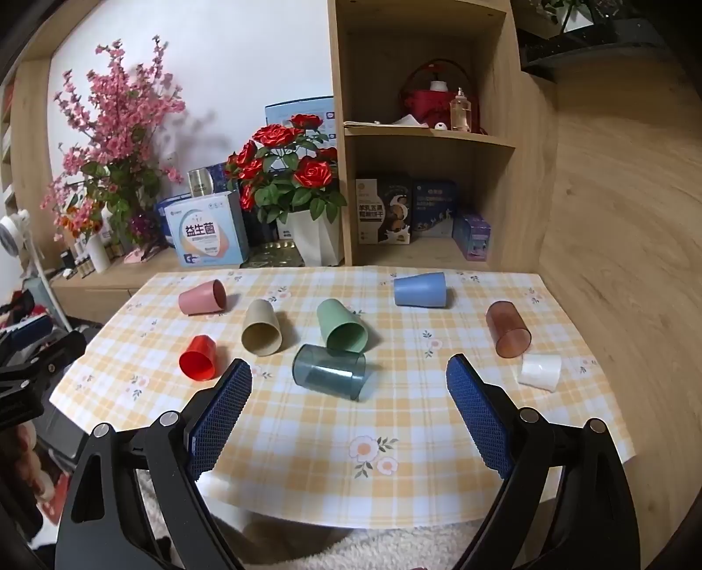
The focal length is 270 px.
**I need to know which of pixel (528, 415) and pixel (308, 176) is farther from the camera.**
pixel (308, 176)

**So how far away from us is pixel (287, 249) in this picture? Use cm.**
89.9 cm

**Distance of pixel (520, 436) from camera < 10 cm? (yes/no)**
yes

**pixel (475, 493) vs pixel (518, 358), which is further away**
pixel (518, 358)

